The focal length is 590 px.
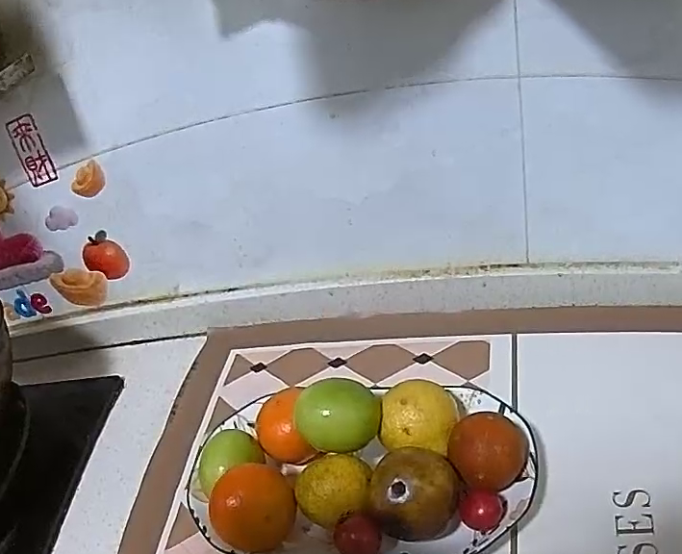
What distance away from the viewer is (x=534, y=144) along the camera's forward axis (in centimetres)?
46.6

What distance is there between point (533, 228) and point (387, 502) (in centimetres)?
28.6

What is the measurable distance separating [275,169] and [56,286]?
0.333m

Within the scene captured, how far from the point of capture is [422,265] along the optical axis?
566 mm

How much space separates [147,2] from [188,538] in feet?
1.442

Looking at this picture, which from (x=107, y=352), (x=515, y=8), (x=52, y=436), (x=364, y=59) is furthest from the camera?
(x=107, y=352)

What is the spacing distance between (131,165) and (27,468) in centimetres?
32.7

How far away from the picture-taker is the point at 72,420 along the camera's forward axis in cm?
60.1

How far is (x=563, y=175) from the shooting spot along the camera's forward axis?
47.6cm

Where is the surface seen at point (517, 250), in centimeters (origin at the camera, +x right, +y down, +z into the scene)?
(16.0, -2.7, 53.4)

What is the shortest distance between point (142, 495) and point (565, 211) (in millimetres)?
452

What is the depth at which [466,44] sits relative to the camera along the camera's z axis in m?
0.427

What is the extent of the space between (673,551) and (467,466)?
158 mm

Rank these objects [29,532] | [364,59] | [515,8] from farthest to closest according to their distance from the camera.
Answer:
1. [29,532]
2. [364,59]
3. [515,8]

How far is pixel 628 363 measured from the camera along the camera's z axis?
468 millimetres

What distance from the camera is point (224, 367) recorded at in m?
0.599

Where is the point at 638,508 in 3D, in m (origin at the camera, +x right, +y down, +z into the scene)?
(0.208, 0.159, 0.357)

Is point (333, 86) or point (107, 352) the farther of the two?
point (107, 352)

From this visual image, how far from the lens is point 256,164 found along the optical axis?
53.1cm

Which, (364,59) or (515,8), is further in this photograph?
(364,59)

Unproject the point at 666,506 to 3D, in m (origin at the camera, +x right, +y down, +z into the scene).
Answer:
(0.229, 0.157, 0.352)

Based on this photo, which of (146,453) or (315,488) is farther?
(146,453)

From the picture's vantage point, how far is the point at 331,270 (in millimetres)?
592
